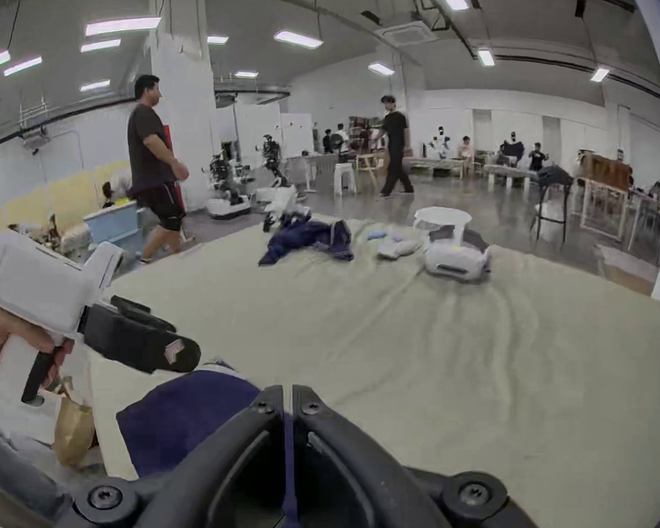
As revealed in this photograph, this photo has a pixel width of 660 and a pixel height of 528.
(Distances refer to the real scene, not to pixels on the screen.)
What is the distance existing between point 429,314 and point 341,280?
0.795 feet

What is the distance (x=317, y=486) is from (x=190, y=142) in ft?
14.940

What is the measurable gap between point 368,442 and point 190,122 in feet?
15.370

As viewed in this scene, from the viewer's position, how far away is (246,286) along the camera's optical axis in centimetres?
66.5

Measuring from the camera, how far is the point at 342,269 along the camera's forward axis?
726 millimetres

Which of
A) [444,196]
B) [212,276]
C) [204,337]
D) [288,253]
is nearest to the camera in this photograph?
[204,337]

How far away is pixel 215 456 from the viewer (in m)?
0.054

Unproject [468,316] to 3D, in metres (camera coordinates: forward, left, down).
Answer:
(0.496, -0.291, 0.104)

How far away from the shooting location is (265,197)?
394.6 cm

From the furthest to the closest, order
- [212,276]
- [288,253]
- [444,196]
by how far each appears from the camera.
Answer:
[444,196] → [288,253] → [212,276]

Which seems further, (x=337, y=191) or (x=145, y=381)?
(x=337, y=191)

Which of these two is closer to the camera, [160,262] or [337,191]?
[160,262]

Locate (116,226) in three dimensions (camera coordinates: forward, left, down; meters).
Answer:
(2.027, 2.140, -0.409)

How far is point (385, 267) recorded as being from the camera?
723mm

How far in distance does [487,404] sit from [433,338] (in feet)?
0.535

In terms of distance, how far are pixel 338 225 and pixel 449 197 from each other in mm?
4069

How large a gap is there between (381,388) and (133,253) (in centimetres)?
280.6

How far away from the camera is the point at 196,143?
3569mm

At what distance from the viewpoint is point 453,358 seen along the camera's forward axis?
397 millimetres

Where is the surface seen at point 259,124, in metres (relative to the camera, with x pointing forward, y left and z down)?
(4.575, 1.309, -2.795)

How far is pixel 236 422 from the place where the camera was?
0.072m

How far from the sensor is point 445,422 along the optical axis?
0.961 ft

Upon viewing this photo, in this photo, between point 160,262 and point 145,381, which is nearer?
point 145,381
